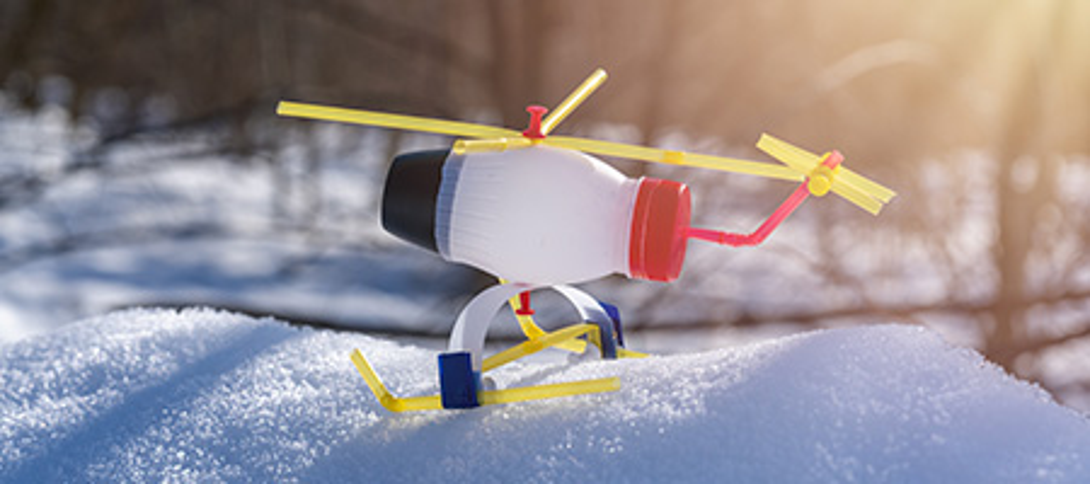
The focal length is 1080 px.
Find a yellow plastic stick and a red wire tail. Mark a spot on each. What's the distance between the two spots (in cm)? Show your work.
Yellow plastic stick: pixel (480, 395), depth ≈ 36.2 cm
Red wire tail: pixel (756, 233), depth ≈ 36.2 cm
Gap across the image ≈ 10.7 cm
Depth gap = 36.2 - 36.2 = 0.0 cm
Total distance = sqrt(gap across the image^2 + depth gap^2) = sqrt(10.7^2 + 0.0^2) = 10.7 cm
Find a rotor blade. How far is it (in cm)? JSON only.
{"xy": [672, 158], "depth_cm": 37.8}
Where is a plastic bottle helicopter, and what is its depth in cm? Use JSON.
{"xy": [558, 231], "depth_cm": 36.2}
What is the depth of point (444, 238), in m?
0.38
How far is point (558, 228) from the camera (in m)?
0.36
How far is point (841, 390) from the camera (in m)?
0.33
